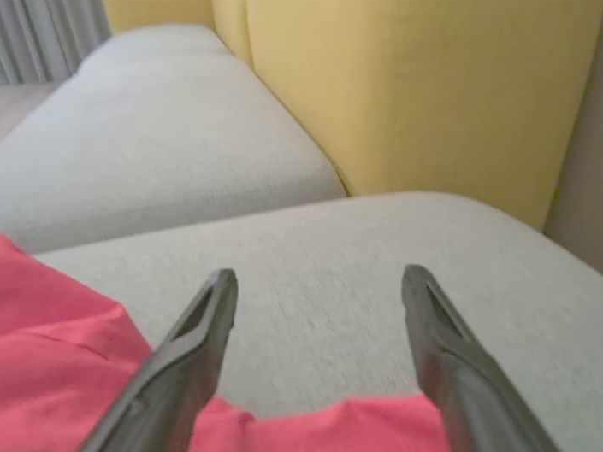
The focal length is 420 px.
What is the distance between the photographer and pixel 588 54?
51.9 centimetres

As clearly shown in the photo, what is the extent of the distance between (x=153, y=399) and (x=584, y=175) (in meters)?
0.689

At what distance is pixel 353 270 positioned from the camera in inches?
12.54

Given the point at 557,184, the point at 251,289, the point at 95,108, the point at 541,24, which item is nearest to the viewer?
the point at 251,289

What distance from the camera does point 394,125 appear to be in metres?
0.526

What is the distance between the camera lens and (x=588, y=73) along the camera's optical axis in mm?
561

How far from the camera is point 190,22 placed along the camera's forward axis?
96.31 inches

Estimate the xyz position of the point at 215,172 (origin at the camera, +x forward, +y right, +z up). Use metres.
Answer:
(0.568, -0.113, 0.071)

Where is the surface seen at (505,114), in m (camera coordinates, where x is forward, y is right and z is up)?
(0.531, 0.258, 0.142)

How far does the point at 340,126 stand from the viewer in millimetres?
625

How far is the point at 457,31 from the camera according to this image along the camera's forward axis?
47.0cm

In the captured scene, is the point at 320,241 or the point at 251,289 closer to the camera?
the point at 251,289

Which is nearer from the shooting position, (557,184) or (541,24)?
(541,24)

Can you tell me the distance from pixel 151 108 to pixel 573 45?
0.661 m

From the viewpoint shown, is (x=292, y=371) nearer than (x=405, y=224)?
Yes

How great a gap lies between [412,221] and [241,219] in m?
0.166

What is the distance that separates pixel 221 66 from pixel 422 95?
836 millimetres

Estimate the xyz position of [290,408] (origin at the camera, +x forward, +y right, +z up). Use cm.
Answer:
(21.1, -0.6, -9.3)

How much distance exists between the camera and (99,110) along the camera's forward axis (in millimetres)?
793

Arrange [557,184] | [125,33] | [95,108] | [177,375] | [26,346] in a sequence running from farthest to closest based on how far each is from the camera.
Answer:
1. [125,33]
2. [95,108]
3. [557,184]
4. [26,346]
5. [177,375]

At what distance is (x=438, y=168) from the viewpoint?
0.552 metres

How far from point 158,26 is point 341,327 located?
2.544 metres

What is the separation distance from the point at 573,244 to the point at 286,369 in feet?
1.912
